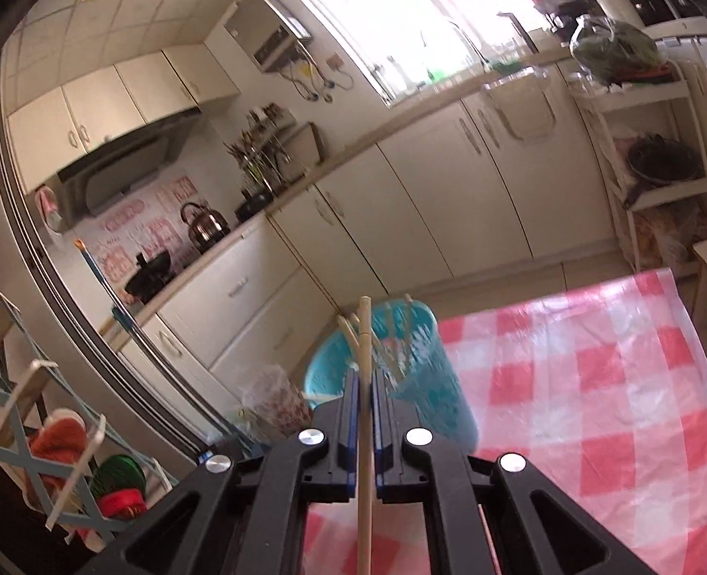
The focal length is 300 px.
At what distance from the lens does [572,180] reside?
0.773m

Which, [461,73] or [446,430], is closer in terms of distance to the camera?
[446,430]

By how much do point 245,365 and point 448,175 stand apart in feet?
3.832

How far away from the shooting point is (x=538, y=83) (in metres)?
0.566

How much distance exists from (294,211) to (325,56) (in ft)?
3.184

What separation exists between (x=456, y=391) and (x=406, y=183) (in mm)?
1014

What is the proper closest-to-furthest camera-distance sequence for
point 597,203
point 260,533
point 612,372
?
point 260,533 < point 612,372 < point 597,203

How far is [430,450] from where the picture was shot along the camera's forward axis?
0.071 metres

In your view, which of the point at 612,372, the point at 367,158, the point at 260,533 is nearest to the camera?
the point at 260,533

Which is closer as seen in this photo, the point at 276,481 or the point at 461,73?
the point at 276,481

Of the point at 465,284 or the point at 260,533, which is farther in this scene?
the point at 465,284

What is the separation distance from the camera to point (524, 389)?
0.935 feet

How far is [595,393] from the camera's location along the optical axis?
217mm

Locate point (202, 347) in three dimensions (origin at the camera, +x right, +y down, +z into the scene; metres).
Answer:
(-0.653, 0.248, 1.150)

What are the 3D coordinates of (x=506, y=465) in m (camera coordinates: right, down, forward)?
(0.040, 0.046, 0.060)

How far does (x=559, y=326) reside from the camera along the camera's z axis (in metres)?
0.316

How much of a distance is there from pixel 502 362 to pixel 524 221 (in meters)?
0.848

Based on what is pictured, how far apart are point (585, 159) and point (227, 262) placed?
1.532m

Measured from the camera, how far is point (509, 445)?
242 mm

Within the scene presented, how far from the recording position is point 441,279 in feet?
4.358

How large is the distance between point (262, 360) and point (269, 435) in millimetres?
381

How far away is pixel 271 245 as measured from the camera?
60.56 inches

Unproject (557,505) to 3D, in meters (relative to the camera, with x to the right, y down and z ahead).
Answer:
(0.048, 0.051, 0.044)
